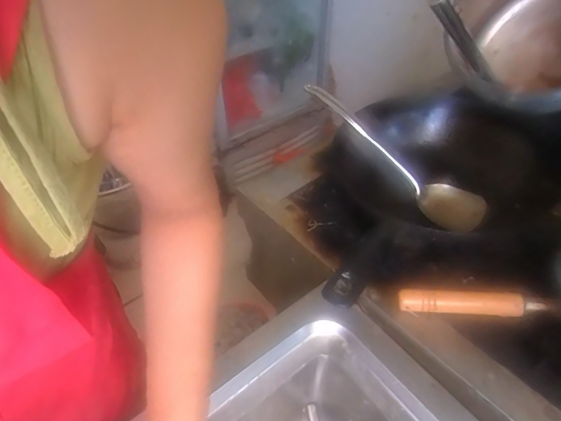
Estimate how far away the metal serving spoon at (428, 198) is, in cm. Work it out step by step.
Edges: (304, 89), (485, 213)
Physical size parallel to the image plane: about 36.0 cm
Apparent size = sqrt((485 - 304)^2 + (213 - 89)^2) = 219 px
Focal length: about 390 px
Depth = focal length * physical size / apparent size = 390 * 36.0 / 219 = 64.1 cm
